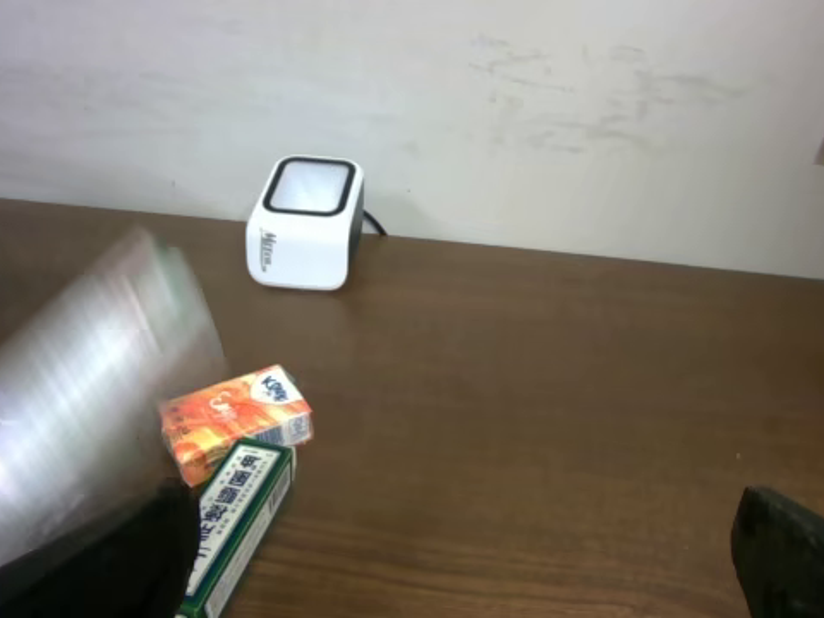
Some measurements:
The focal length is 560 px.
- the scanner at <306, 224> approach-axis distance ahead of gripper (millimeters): 396
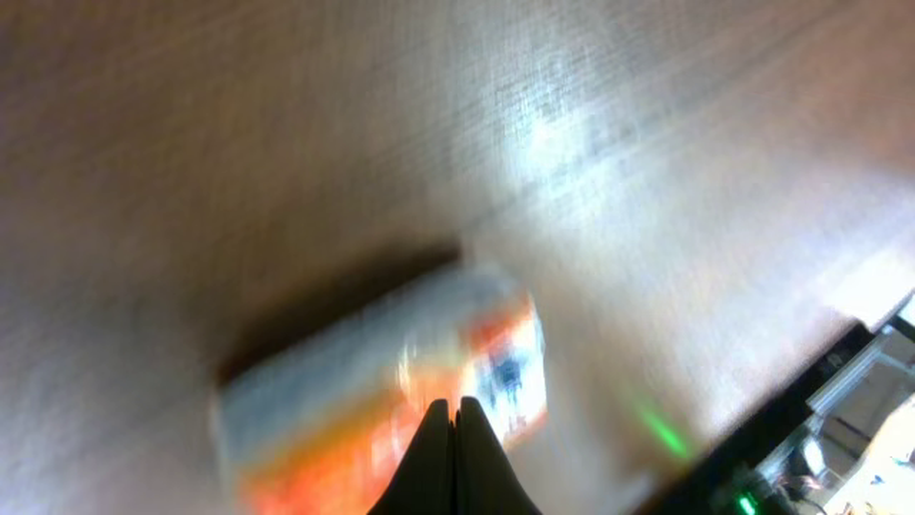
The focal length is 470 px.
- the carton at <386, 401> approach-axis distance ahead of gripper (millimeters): 5
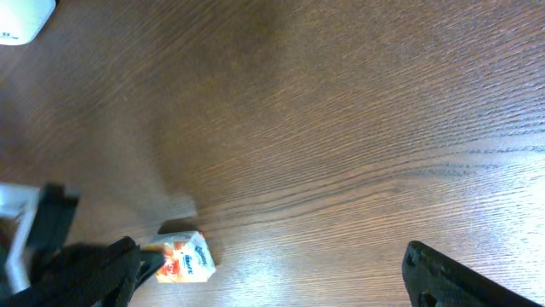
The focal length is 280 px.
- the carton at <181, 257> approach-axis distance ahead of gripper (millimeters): 144
